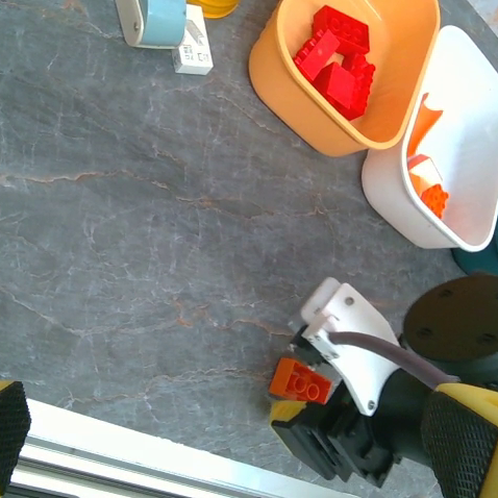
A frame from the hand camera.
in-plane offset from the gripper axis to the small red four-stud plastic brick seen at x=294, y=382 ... Right by 58 mm, down by 178 mm.
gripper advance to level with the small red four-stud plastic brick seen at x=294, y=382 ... 193 mm.
